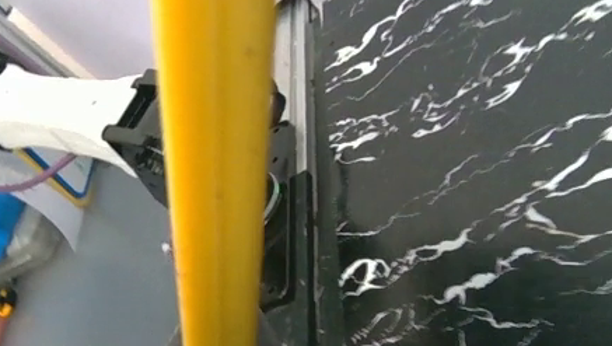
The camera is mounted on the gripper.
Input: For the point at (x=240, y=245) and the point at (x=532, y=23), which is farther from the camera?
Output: Probably the point at (x=532, y=23).
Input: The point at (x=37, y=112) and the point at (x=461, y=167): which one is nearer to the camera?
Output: The point at (x=461, y=167) is nearer the lens.
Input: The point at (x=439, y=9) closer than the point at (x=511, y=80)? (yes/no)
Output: no
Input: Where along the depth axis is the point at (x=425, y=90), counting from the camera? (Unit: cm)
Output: Looks like 47.7 cm.
